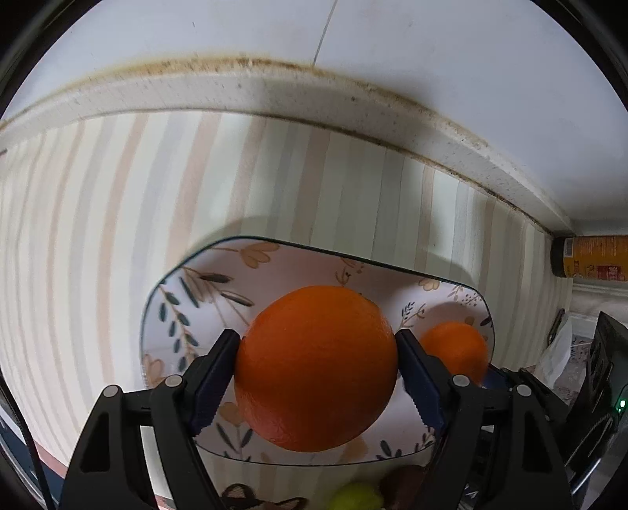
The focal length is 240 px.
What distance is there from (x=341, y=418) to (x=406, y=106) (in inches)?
7.08

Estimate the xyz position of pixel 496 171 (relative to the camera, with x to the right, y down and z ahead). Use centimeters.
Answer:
(16.1, -8.4, 15.7)

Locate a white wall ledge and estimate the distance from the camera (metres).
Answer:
(236, 90), 0.120 metres

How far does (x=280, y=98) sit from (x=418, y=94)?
0.091 metres

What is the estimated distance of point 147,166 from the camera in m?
0.134

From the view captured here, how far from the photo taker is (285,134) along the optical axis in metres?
0.153

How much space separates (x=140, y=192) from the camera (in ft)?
0.440

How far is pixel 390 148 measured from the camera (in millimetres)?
169

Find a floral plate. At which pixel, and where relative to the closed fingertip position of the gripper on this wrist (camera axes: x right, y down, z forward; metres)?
[188,298], offset (-0.076, -0.015, 0.000)

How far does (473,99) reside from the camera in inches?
3.91

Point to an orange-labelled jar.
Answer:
[593,257]

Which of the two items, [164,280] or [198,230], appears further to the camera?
[198,230]

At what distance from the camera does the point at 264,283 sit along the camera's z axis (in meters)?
0.144

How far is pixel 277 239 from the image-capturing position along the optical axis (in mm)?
157

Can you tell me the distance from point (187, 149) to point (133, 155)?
48mm

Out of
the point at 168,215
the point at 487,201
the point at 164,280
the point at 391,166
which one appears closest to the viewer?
the point at 164,280

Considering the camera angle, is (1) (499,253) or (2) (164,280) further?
(1) (499,253)

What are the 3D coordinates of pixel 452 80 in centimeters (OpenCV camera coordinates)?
(8.0, -10.9, 9.2)

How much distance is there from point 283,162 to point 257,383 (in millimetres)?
136

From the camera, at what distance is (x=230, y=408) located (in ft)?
0.475

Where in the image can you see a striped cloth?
(98,235)
